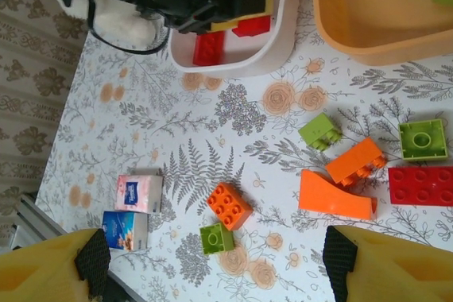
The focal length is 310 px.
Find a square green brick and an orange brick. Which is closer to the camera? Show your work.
Square green brick: pixel (421, 138), depth ≈ 26.2 cm
Orange brick: pixel (230, 208), depth ≈ 35.5 cm
Compare the depths: 26.2 < 35.5
Closer to the camera: square green brick
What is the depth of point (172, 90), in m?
0.484
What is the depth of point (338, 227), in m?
0.086
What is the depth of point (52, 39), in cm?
70.1
